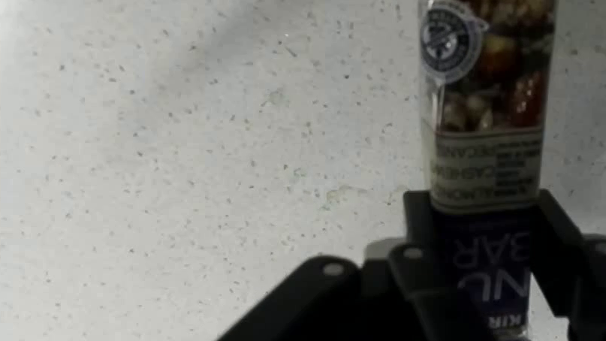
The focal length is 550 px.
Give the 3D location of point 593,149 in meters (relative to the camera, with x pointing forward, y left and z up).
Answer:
(0.243, -0.136, 0.010)

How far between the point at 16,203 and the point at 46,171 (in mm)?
33

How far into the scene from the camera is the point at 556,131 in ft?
0.792

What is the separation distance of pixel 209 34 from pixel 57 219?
14.7 cm

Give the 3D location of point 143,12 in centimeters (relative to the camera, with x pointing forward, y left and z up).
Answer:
(25.0, 6.8, 6.8)

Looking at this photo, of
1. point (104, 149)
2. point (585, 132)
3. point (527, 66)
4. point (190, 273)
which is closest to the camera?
point (527, 66)

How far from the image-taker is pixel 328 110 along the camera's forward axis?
0.844 ft

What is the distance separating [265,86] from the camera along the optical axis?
0.257m

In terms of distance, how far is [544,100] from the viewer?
13.2 cm

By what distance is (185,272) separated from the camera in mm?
329

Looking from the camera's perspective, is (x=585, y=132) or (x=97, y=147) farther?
(x=97, y=147)

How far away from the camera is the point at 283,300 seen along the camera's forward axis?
0.367 feet

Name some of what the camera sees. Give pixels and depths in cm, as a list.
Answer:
- snack bar (489, 75): 12.6 cm

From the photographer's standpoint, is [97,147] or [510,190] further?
[97,147]

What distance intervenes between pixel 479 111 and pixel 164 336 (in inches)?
11.43

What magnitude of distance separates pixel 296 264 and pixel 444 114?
0.635 ft

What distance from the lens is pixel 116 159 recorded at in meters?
0.295

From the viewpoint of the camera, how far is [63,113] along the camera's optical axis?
285 mm
